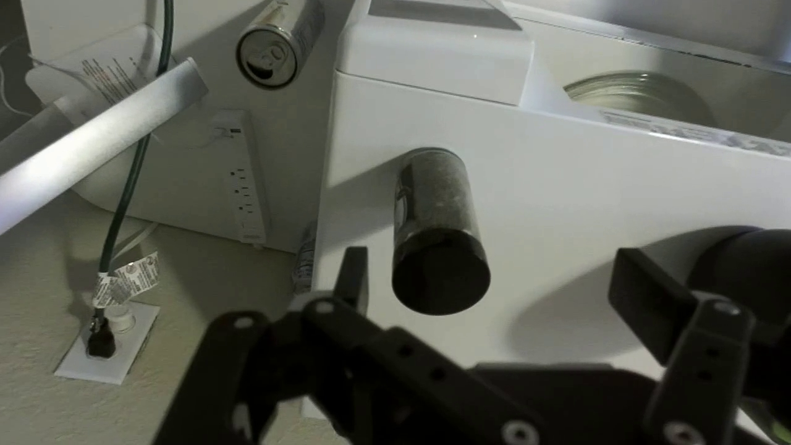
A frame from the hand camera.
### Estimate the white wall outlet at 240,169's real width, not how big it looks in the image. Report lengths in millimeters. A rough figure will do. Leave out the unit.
51

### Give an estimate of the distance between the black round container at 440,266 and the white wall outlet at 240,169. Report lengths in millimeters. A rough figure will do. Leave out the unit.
464

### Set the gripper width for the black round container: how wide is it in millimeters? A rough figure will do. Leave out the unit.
39

